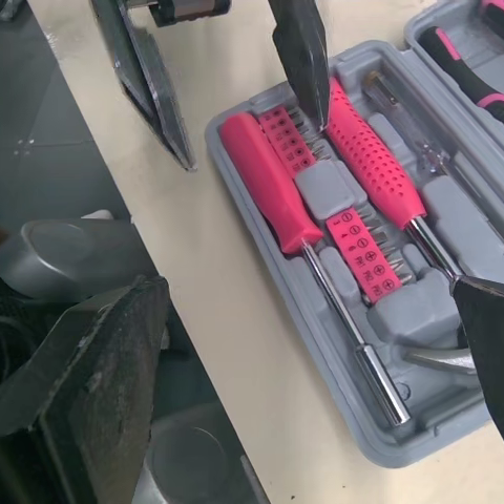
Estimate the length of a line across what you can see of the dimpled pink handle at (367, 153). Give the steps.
Real size ~ 2.0 cm
Endpoints: (349, 167), (383, 143)
Size in pixels = sqrt((383 - 349)**2 + (167 - 143)**2) = 42 px
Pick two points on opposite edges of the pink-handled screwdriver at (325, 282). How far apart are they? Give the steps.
Real size ~ 17.6 cm
Endpoints: (231, 118), (405, 421)
Size in pixels = sqrt((405 - 231)**2 + (421 - 118)**2) = 349 px
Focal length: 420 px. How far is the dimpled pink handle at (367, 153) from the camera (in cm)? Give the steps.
Depth = focal length * real size / size in pixels = 420 * 2.0 / 42 = 20.0 cm
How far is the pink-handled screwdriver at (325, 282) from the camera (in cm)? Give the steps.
Depth = focal length * real size / size in pixels = 420 * 17.6 / 349 = 21.2 cm
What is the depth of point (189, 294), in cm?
21.8
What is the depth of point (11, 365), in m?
0.274
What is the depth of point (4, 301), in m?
0.326
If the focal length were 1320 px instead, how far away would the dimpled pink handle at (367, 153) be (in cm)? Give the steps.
Depth = focal length * real size / size in pixels = 1320 * 2.0 / 42 = 62.9 cm
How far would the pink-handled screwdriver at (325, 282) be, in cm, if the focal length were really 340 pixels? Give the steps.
Depth = focal length * real size / size in pixels = 340 * 17.6 / 349 = 17.1 cm
